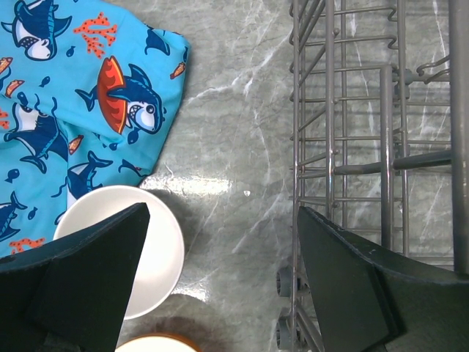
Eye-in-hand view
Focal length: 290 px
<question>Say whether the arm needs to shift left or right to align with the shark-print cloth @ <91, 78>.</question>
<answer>Left</answer>
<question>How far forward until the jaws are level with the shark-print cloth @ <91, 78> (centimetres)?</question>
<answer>About 17.2 centimeters</answer>
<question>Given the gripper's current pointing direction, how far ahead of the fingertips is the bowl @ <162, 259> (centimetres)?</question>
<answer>About 4.0 centimeters</answer>
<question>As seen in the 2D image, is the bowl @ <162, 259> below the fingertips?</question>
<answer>Yes</answer>
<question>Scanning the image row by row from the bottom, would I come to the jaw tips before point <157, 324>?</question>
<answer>No</answer>
